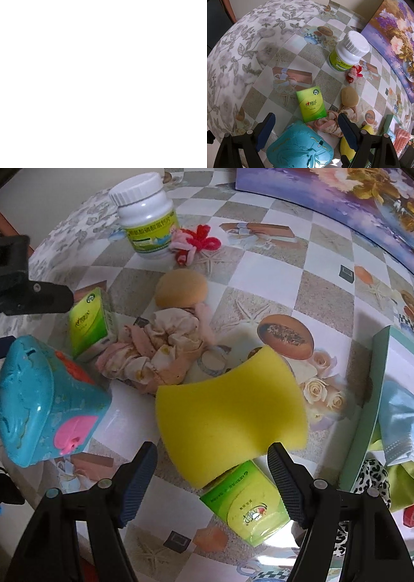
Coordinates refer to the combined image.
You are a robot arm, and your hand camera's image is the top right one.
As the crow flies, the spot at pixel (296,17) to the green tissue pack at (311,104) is 28.7 cm.
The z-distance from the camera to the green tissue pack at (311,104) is 16.1 cm.
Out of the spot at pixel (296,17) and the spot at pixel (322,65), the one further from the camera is the spot at pixel (296,17).
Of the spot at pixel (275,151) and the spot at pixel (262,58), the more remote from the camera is the spot at pixel (262,58).
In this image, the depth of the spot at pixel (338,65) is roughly 18.0 cm.
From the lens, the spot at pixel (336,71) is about 21.4 cm away.
